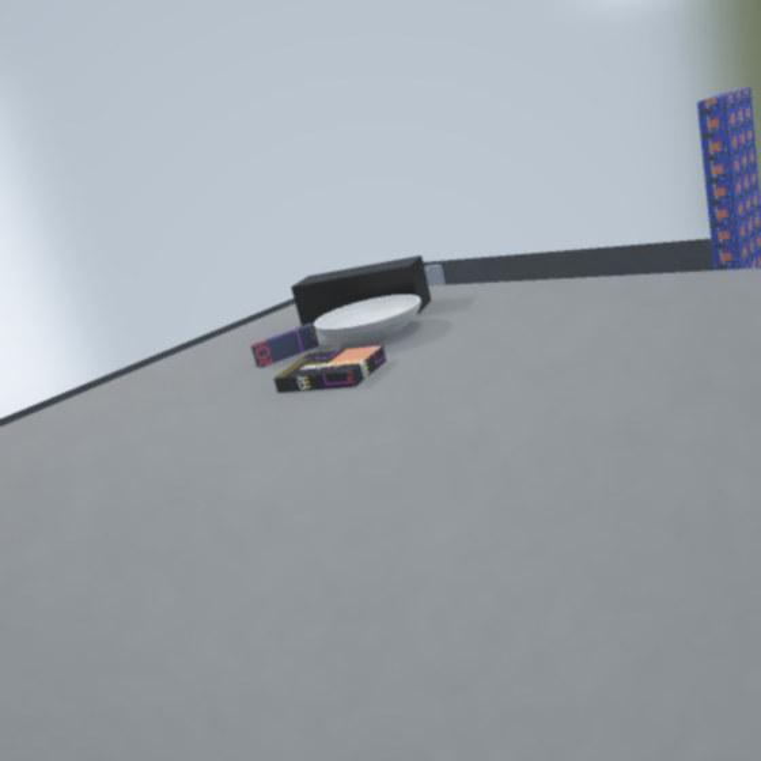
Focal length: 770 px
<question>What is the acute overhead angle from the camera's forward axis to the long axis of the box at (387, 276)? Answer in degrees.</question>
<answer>68</answer>
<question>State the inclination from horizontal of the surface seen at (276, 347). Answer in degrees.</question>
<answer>89</answer>
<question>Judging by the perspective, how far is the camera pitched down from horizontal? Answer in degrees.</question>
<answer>17</answer>
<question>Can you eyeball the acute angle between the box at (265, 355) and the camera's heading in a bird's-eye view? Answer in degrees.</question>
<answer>62</answer>
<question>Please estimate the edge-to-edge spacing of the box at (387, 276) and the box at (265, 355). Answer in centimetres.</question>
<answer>5.6</answer>
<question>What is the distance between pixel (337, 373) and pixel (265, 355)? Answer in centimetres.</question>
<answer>12.6</answer>
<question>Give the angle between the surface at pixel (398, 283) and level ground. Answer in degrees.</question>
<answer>90</answer>
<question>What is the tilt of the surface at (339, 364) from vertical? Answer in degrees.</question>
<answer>89</answer>
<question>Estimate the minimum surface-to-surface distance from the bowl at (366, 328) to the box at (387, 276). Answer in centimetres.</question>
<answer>1.4</answer>
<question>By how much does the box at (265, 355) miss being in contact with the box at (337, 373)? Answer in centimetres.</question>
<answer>5.3</answer>
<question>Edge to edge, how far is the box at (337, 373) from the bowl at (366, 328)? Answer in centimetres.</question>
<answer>2.4</answer>
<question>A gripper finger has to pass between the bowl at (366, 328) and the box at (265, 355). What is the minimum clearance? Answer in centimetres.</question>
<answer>0.5</answer>
